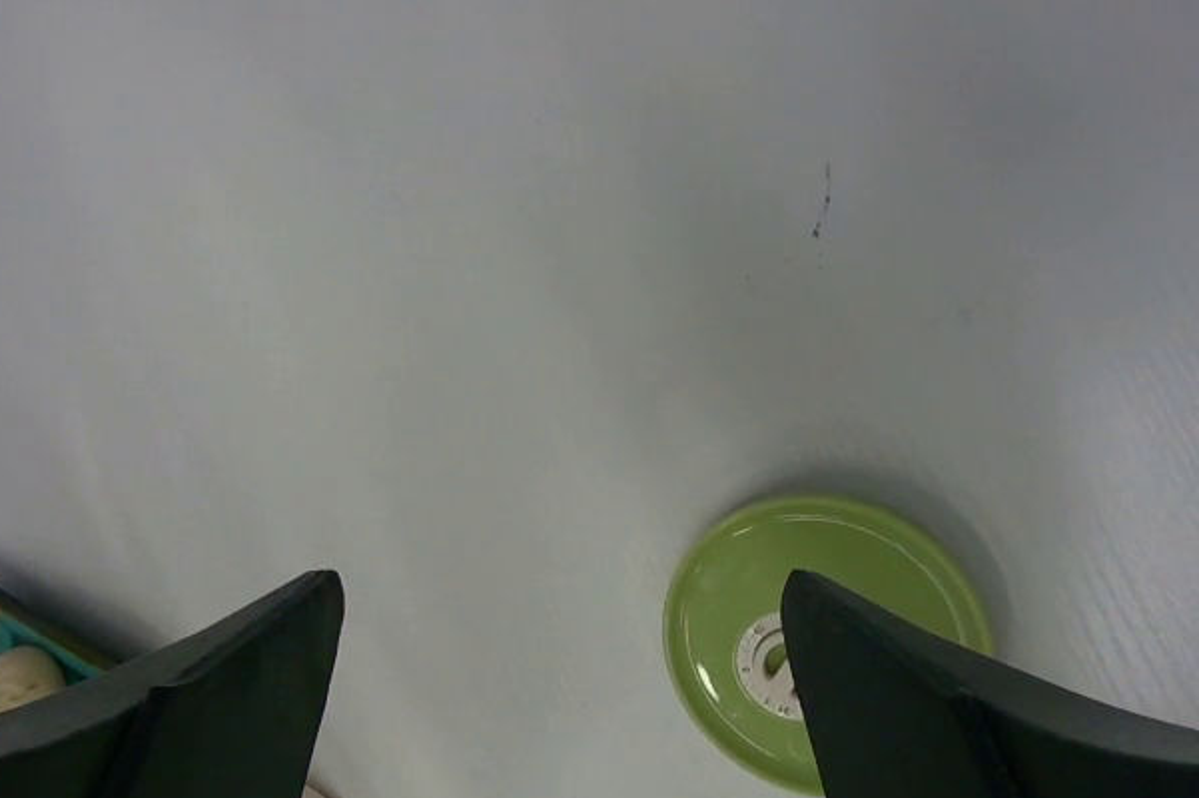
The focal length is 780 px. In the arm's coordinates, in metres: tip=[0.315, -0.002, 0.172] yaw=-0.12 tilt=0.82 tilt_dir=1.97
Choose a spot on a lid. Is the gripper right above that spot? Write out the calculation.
Lid: pixel (737, 593)
Where the gripper would land: (766, 466)
Offset right in the image: about -0.007 m
Offset up in the image: about -0.048 m
Image right, in the arm's axes = (cos(yaw), sin(yaw)) = (cos(-0.12), sin(-0.12)) = (0.993, -0.120)
Image up, in the arm's axes = (-sin(yaw), cos(yaw)) = (0.120, 0.993)
Move = offset right * image right + offset up * image up = -0.007 * (0.993, -0.120) + (-0.048) * (0.120, 0.993) = (-0.013, -0.047) m
Target = tip + move = (0.315, -0.002) + (-0.013, -0.047) = (0.302, -0.049) m
Distance to move = sqrt((-0.013)^2 + (-0.047)^2) = 0.049 m
Lined up (within 0.02 m)? 0.049 >= 0.02, so no
